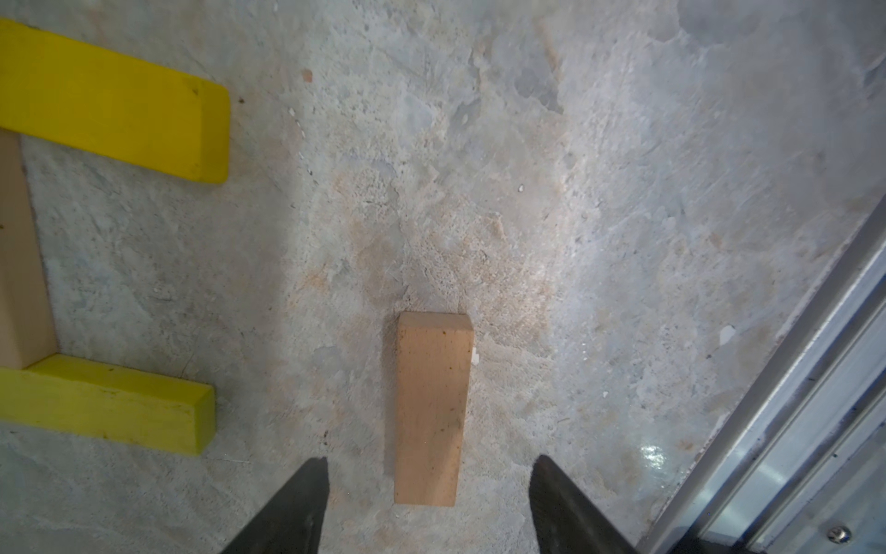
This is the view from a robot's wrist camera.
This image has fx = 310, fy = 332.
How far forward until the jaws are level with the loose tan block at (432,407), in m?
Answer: 0.03m
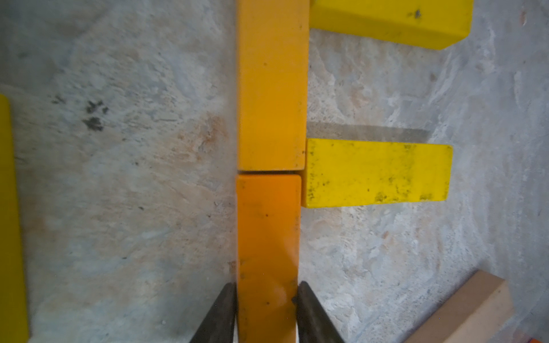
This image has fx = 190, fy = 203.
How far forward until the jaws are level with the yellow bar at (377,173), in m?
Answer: 0.02m
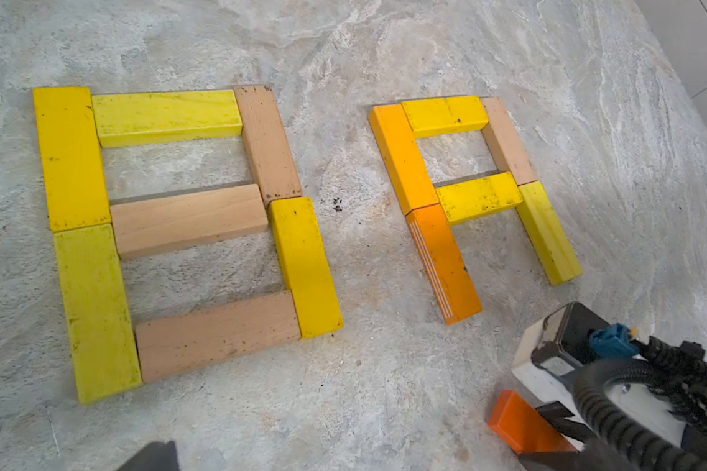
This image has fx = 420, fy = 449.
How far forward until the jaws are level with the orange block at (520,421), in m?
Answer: 0.14m
